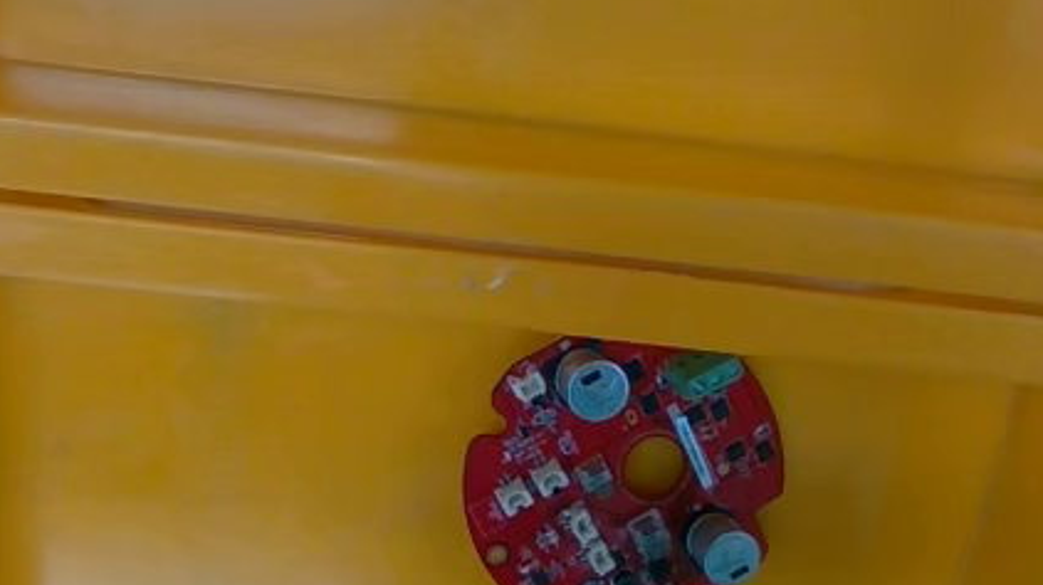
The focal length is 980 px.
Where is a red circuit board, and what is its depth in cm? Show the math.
Pixel: (737, 435)
Edges: (465, 468), (759, 506)
Size in pixels = √((759 - 465)² + (506 - 468)²) = 296 px
True size ≈ 8.6 cm
Depth = focal length · true size / size in pixels = 980 · 8.6 / 296 = 28.5 cm
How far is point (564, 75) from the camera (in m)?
0.246
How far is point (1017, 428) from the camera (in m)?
0.273
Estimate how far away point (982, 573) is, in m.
0.282
